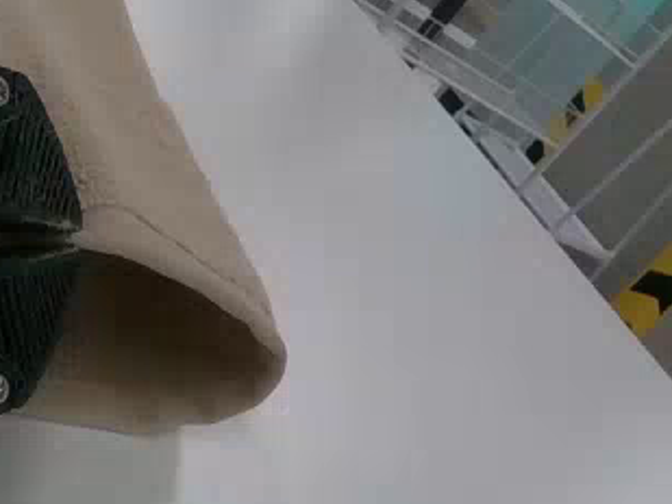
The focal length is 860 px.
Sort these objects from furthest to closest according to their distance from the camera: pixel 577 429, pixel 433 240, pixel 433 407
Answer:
pixel 433 240, pixel 577 429, pixel 433 407

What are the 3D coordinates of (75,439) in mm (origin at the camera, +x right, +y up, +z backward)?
(-75, -55, -252)

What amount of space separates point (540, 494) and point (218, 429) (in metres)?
0.18

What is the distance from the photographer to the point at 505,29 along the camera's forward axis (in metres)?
2.96

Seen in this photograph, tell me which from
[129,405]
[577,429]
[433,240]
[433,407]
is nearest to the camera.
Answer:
[129,405]

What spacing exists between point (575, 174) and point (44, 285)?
260.8 centimetres

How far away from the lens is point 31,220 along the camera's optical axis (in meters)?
0.17

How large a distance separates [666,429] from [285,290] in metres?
0.31

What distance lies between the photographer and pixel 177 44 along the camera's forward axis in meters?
0.56

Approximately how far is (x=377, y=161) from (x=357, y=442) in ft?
1.03

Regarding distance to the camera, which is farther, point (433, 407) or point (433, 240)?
point (433, 240)

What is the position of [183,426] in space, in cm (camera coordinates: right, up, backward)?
(-5.0, -5.8, -28.8)

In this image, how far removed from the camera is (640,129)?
250.3 cm

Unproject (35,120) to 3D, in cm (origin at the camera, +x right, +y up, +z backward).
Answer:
(-5.9, 2.6, -17.0)

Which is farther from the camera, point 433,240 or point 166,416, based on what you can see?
point 433,240

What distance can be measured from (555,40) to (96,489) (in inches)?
103.58

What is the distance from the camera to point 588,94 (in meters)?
2.68

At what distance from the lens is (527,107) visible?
101.87 inches

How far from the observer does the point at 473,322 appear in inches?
19.89

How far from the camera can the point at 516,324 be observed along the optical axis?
0.55 meters

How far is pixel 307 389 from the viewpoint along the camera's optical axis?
0.35m

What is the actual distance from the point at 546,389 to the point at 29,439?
0.33 m

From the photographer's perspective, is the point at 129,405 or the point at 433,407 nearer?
the point at 129,405
